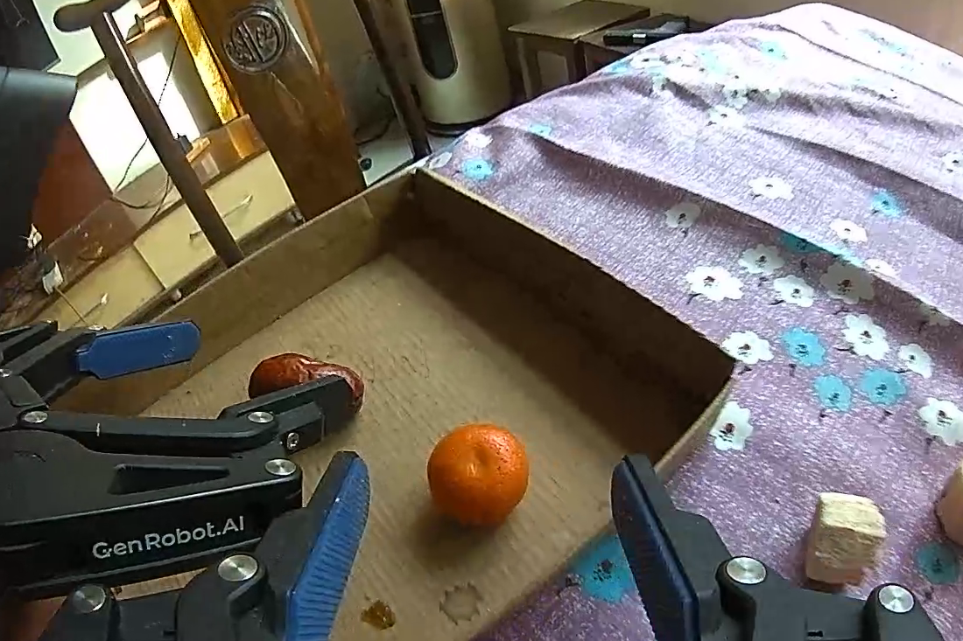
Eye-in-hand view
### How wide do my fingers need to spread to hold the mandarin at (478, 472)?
3.4 centimeters.

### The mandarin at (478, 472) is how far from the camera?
16.8 centimeters.

